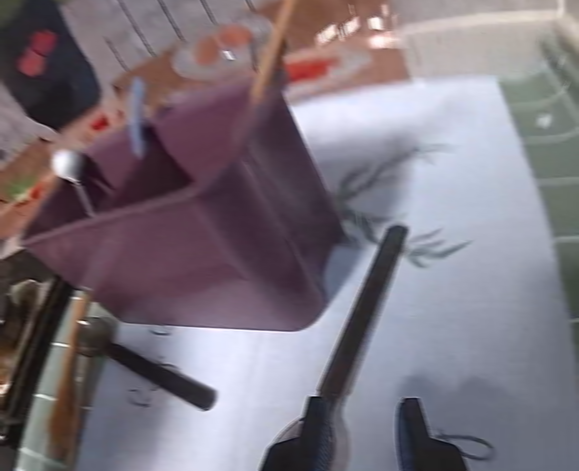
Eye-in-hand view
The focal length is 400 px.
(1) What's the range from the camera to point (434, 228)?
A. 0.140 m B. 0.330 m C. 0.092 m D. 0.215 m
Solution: D. 0.215 m
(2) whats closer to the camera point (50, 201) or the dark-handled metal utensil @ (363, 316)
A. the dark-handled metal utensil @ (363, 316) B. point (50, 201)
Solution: A. the dark-handled metal utensil @ (363, 316)
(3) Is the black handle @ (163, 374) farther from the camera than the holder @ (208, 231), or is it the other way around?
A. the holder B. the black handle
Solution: B. the black handle
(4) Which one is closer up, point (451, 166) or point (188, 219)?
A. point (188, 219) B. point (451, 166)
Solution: A. point (188, 219)
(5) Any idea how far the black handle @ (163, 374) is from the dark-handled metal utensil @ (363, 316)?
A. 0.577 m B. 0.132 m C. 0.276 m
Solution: B. 0.132 m
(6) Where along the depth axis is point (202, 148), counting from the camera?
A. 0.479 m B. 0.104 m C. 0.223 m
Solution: C. 0.223 m
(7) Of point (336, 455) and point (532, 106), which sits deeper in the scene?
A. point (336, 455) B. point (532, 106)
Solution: B. point (532, 106)
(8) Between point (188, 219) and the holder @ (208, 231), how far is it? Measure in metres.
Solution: 0.010 m
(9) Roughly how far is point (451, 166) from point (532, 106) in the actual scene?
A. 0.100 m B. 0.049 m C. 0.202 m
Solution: A. 0.100 m
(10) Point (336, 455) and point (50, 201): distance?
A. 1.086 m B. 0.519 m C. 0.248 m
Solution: C. 0.248 m
